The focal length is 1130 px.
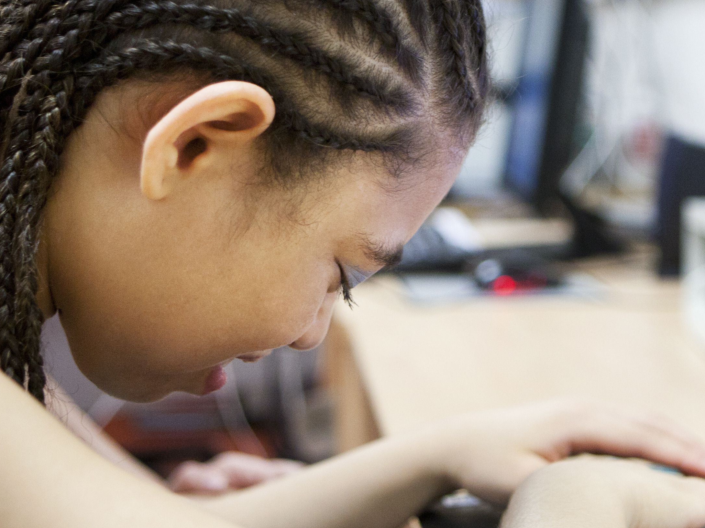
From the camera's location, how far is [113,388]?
0.69m

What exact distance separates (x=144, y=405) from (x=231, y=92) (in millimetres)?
1645

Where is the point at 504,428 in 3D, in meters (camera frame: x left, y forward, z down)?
(-0.11, 0.80, 0.12)

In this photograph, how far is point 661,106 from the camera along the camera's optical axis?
2.68 m

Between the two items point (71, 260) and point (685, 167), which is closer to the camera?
point (71, 260)

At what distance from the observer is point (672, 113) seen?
8.59ft

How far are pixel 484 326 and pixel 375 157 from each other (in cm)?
85

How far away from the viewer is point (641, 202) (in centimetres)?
251

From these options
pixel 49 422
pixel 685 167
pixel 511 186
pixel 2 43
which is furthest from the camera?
pixel 511 186

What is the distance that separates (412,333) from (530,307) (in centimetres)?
22

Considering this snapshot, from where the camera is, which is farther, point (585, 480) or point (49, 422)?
point (585, 480)

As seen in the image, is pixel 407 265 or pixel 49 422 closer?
pixel 49 422

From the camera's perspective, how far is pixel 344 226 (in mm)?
610

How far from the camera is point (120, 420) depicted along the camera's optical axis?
281 cm

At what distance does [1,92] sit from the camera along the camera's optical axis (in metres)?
0.58

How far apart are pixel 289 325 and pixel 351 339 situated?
75 cm

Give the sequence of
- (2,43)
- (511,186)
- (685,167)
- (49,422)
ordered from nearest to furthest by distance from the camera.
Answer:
(49,422) → (2,43) → (685,167) → (511,186)

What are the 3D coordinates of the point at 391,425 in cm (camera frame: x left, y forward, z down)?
(-4, 105, 15)

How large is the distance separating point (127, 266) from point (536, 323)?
2.96 feet

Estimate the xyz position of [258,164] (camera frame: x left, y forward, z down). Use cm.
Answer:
(5, 57, -5)

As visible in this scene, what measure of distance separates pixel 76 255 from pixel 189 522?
0.19m

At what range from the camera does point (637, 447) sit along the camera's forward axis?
80 centimetres

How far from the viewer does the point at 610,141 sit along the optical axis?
9.62ft
